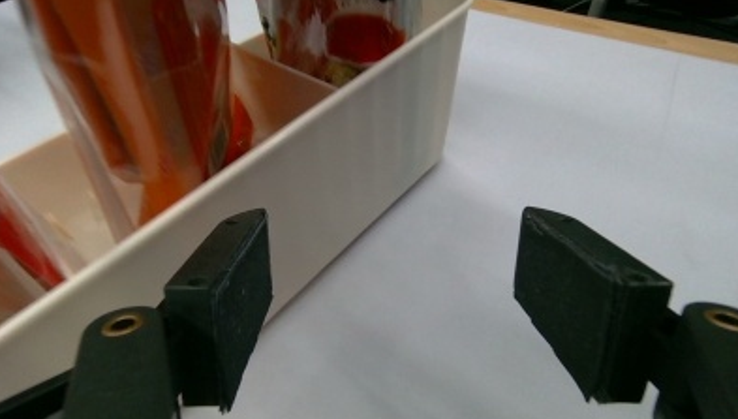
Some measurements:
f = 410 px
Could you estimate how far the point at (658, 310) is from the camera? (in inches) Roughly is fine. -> 3 in
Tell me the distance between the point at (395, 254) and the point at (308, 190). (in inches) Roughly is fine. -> 3 in
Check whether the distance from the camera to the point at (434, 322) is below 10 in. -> yes
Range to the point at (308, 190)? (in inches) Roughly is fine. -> 6 in
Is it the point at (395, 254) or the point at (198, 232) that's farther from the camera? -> the point at (395, 254)
